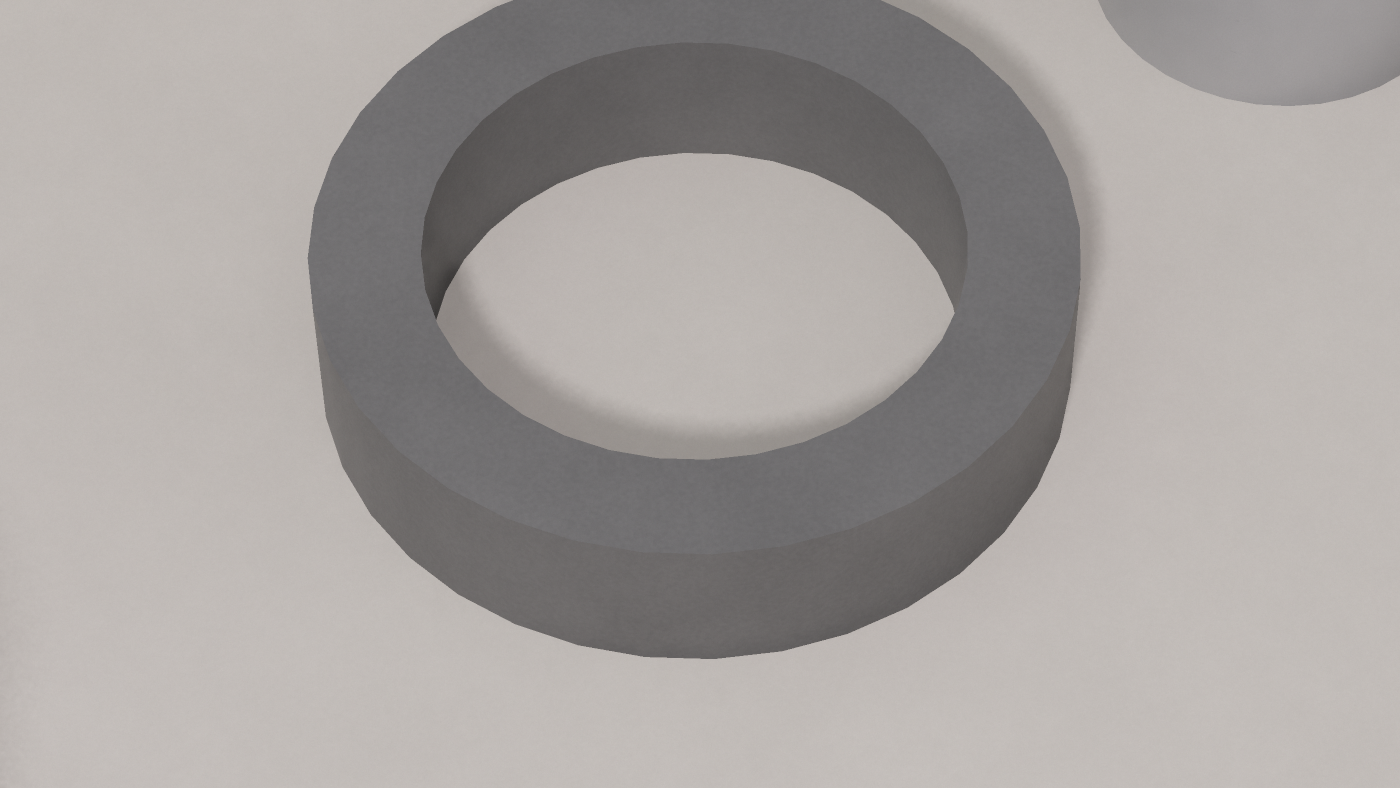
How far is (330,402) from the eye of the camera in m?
0.603

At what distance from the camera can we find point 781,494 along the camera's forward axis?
57.5 cm

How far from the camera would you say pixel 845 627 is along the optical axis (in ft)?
1.933

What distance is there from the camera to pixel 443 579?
23.44 inches

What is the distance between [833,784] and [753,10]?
0.121 meters

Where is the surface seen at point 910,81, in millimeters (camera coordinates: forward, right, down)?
(621, 30, -45)

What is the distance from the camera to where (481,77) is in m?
0.622

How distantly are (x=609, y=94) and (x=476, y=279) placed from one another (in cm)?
3.3

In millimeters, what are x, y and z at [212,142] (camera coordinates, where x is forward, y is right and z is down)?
(647, -73, -38)

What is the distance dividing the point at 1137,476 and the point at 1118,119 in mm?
67

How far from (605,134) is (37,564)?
0.107 metres

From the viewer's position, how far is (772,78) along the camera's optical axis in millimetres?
630

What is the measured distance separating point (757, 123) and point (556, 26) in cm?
3.4

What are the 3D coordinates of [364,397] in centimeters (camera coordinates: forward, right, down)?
(58.6, -4.5, 0.0)

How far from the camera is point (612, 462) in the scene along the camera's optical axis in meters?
0.579

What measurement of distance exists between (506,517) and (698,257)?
0.074 metres

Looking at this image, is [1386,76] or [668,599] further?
[1386,76]

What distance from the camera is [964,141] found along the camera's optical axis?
2.014 ft

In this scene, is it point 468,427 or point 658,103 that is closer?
point 468,427

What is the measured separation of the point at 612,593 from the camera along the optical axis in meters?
0.578

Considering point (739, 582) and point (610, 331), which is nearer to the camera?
point (739, 582)
